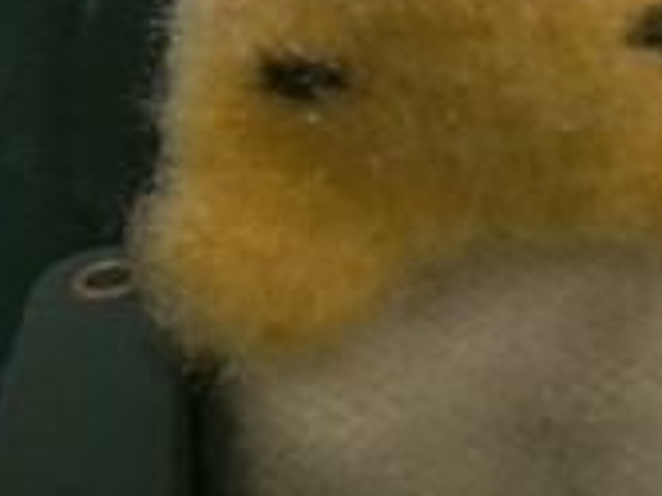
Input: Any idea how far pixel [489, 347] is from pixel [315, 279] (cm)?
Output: 1.4 centimeters
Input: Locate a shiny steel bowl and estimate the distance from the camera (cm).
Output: I can't tell, because I don't see any shiny steel bowl.
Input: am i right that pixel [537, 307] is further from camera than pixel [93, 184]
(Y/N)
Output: N
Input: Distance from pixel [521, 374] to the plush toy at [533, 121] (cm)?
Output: 2.0 centimeters
